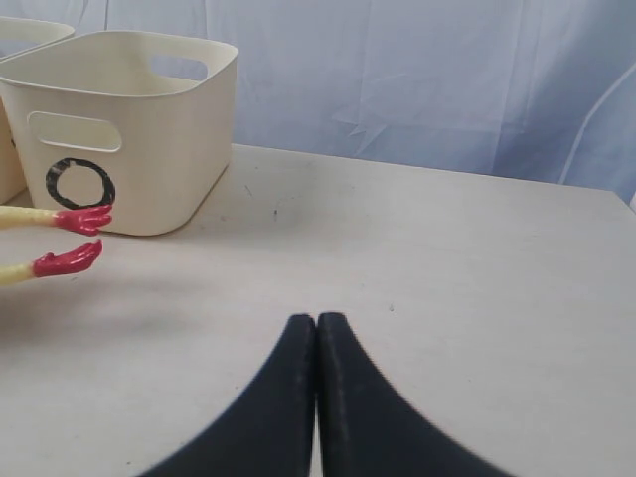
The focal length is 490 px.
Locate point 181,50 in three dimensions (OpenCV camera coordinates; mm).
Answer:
(-166, -207, 608)

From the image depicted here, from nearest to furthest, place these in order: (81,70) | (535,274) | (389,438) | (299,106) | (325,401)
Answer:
(389,438) → (325,401) → (535,274) → (81,70) → (299,106)

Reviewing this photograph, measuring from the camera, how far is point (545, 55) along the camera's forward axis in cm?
69.1

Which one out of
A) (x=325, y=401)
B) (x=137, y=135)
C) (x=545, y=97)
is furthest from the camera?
(x=545, y=97)

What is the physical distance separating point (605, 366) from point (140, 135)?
416 mm

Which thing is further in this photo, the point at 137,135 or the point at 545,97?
the point at 545,97

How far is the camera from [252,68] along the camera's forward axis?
2.552 feet

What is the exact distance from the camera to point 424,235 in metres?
0.53

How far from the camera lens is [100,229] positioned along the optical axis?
47.6 centimetres

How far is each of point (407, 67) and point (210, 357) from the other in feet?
1.76

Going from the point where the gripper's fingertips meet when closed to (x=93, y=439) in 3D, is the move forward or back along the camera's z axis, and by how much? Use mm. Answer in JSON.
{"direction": "forward", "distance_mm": 177}

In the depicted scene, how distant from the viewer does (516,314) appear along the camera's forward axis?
1.418 feet

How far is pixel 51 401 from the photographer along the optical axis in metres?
0.32

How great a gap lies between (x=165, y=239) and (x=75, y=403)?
0.19 metres

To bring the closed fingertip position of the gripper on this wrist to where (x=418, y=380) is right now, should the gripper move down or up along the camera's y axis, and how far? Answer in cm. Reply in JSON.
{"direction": "down", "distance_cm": 8.7}

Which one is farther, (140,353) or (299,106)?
(299,106)

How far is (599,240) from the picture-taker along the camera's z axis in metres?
0.56

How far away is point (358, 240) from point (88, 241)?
26.3 cm

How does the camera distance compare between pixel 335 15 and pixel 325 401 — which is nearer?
pixel 325 401

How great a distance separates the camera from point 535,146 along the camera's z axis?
2.475 ft

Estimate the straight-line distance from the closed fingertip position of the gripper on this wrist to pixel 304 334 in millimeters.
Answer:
19

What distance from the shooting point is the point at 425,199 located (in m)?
0.61

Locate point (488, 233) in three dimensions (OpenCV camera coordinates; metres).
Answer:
(0.193, 0.017, 0.550)

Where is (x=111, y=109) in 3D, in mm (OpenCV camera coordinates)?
(-161, -85, 389)

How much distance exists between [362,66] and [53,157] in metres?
0.46

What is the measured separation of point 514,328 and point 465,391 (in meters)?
0.09

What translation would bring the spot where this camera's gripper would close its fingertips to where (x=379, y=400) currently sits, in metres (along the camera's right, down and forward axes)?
(0.011, -0.003, -0.042)
